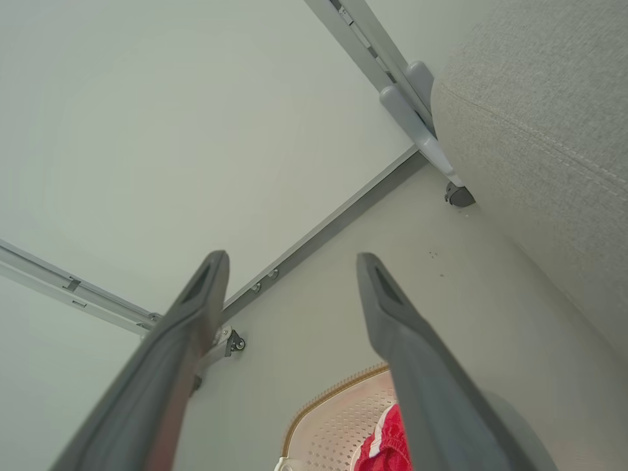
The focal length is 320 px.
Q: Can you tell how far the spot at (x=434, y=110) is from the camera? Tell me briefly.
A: The spot at (x=434, y=110) is at a depth of 17.4 inches.
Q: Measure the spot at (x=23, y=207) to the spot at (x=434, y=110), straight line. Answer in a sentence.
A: The direct distance between the spot at (x=23, y=207) and the spot at (x=434, y=110) works out to 37.4 inches.
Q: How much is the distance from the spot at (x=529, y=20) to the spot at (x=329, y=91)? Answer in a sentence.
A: Going straight from the spot at (x=529, y=20) to the spot at (x=329, y=91) covers 17.0 inches.
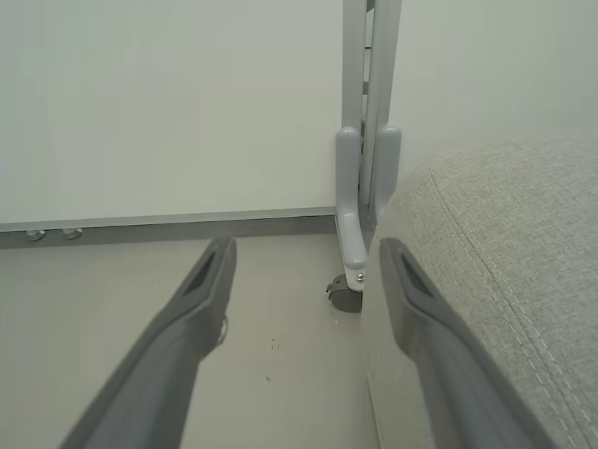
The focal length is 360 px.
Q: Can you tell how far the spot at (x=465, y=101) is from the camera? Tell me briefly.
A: The spot at (x=465, y=101) is at a depth of 22.2 inches.
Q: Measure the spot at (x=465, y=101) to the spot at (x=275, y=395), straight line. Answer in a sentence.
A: The direct distance between the spot at (x=465, y=101) and the spot at (x=275, y=395) works out to 20.4 inches.
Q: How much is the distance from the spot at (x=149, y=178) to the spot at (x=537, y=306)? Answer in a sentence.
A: Going straight from the spot at (x=149, y=178) to the spot at (x=537, y=306) covers 24.3 inches.
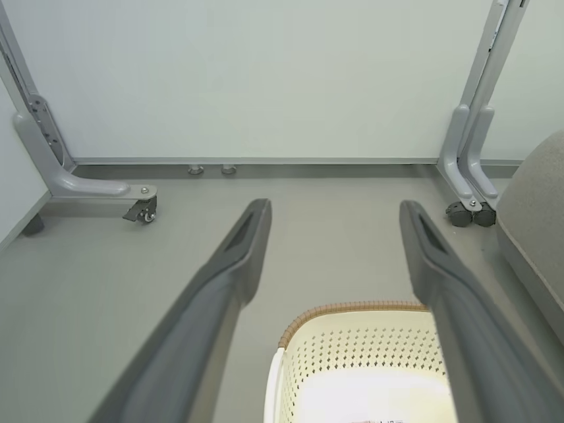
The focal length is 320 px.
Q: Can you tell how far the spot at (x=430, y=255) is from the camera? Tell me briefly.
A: The spot at (x=430, y=255) is at a depth of 3.2 inches.
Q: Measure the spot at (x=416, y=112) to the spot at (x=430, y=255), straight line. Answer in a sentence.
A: The direct distance between the spot at (x=416, y=112) and the spot at (x=430, y=255) works out to 29.9 inches.
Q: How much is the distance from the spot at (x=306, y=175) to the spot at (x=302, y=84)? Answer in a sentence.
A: Going straight from the spot at (x=306, y=175) to the spot at (x=302, y=84) covers 10.7 inches.
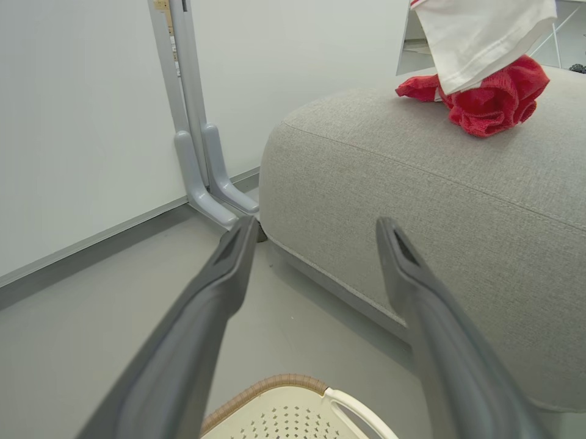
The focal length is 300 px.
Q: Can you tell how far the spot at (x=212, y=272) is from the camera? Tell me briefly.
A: The spot at (x=212, y=272) is at a depth of 3.2 inches.
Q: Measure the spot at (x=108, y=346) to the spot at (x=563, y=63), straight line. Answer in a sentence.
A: The direct distance between the spot at (x=108, y=346) and the spot at (x=563, y=63) works out to 151.6 inches.
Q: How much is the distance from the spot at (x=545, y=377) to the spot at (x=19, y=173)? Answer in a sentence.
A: Going straight from the spot at (x=545, y=377) to the spot at (x=19, y=173) covers 30.5 inches.
